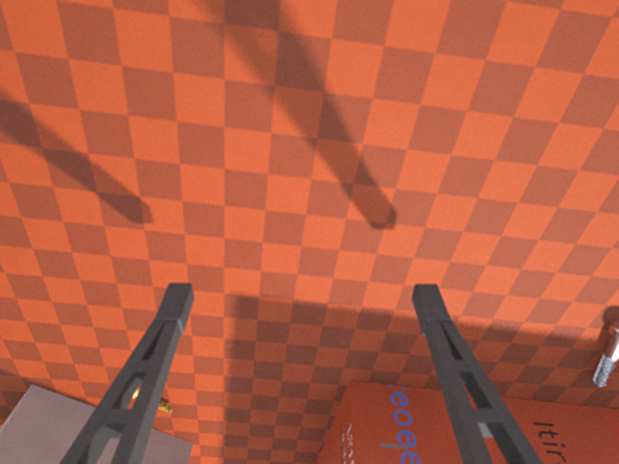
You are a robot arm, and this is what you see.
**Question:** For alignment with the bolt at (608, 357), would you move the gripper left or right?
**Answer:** right

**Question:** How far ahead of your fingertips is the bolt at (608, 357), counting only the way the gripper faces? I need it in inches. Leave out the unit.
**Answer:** 0.4

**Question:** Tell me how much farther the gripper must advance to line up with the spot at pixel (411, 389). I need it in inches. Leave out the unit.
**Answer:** 0.6

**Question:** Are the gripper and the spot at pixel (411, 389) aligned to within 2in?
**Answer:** no

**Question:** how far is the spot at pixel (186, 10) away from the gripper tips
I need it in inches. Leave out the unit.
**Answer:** 3.1

